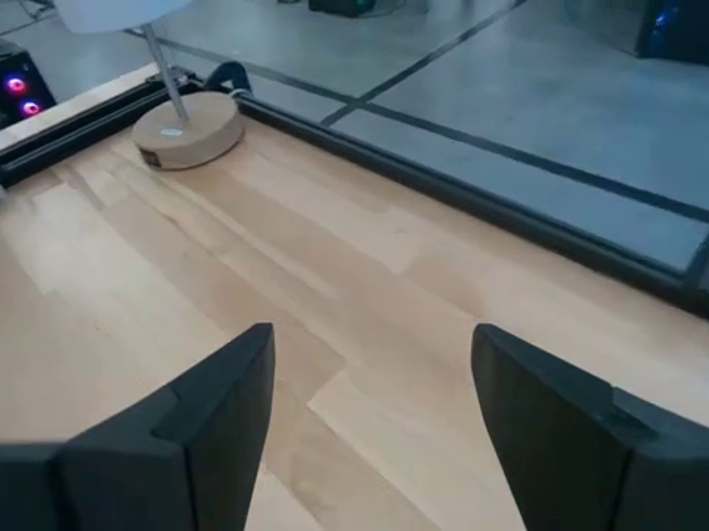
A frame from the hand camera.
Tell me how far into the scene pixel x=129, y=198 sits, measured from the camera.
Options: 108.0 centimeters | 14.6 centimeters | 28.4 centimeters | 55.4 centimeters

55.4 centimeters

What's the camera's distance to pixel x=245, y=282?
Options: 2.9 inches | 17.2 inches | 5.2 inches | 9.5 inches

17.2 inches

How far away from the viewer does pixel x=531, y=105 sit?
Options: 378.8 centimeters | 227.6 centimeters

227.6 centimeters

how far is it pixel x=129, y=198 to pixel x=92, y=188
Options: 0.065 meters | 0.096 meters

0.065 meters

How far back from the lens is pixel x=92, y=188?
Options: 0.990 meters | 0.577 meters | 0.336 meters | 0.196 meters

0.577 meters

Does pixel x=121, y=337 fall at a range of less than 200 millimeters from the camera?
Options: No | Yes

No

